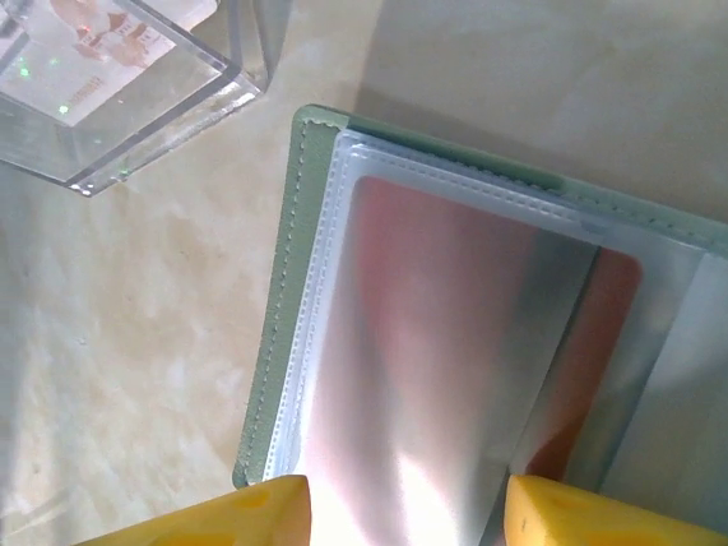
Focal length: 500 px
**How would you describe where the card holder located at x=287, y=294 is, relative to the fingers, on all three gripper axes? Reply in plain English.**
The move is 2.9 cm to the left, 2.4 cm up and 4.1 cm forward.

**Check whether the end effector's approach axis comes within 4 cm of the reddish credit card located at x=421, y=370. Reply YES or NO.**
YES

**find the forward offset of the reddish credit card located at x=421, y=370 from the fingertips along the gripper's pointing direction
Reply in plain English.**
About 1.5 cm, forward only.

